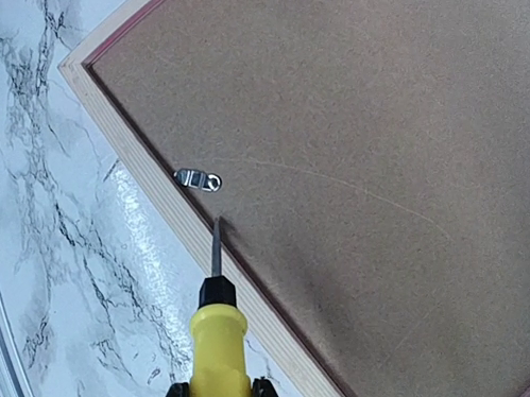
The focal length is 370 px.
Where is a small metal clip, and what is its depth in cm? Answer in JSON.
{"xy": [193, 178], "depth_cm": 18.1}
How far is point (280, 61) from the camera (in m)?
0.176
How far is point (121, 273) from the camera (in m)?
0.199
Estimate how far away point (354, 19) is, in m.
0.168
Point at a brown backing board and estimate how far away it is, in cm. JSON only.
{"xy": [372, 105], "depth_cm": 16.2}
